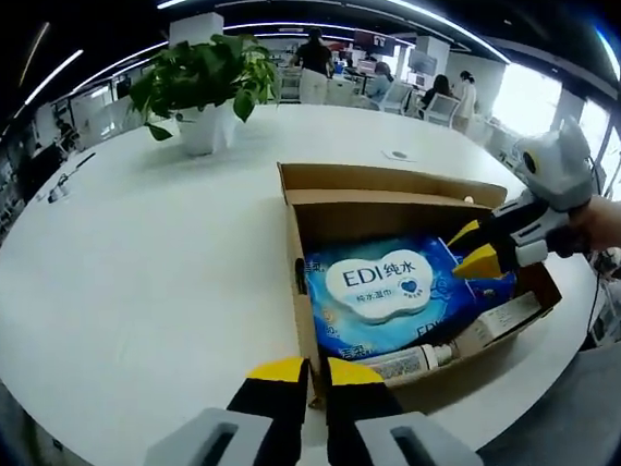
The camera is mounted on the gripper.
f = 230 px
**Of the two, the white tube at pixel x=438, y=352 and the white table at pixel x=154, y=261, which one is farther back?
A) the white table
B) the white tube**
A

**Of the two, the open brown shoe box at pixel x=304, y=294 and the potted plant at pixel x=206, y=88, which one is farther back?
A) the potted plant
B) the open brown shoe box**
A

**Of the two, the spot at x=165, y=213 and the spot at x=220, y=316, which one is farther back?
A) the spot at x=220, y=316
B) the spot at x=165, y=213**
B

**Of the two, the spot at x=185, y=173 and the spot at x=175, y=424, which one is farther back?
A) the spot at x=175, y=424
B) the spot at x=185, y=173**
B

